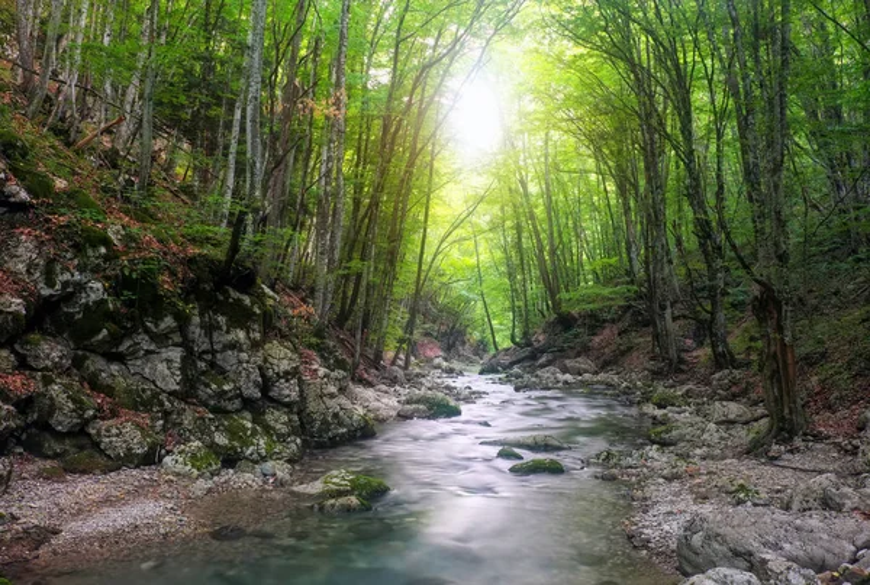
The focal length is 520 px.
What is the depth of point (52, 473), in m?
5.727
